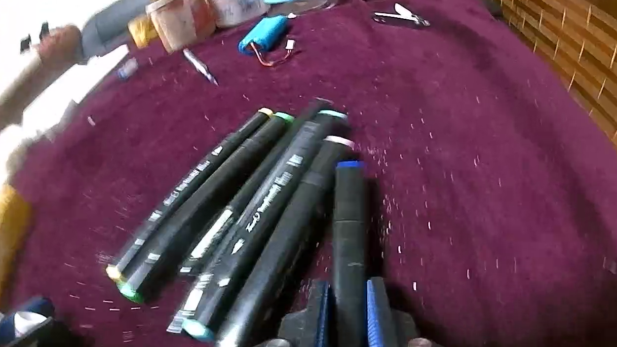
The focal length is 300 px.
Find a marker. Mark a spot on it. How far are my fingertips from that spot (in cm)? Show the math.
Where the fingertips would meet: pixel (344, 295), depth ~ 12.9 cm
Marker: pixel (272, 269), depth ~ 12.6 cm
Forward = object depth - fingertip depth = 12.6 - 12.9 = -0.3 cm
Right of the fingertips ~ -3.1 cm
Down from the fingertips ~ -1.2 cm
Straight-line distance = sqrt(forward**2 + right**2 + down**2) = sqrt((-0.3)**2 + (-3.1)**2 + (-1.2)**2) = 3.3 cm
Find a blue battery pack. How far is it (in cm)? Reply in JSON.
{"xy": [267, 32], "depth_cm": 26.5}
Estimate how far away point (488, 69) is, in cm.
20.3
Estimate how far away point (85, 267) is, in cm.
15.5
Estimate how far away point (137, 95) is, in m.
0.279
